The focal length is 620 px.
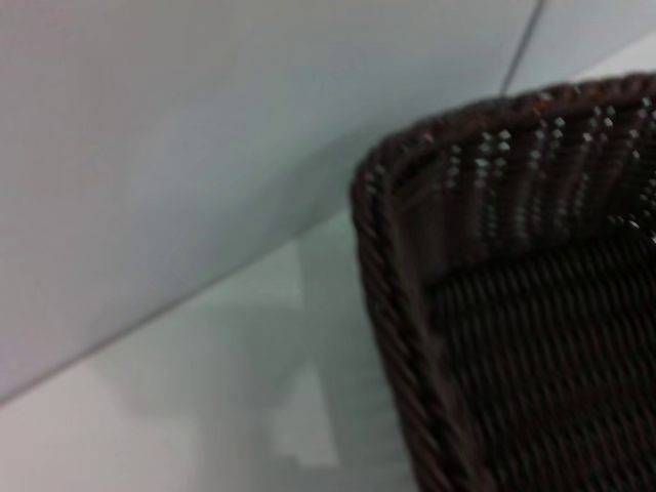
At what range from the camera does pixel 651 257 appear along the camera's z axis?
0.456 m
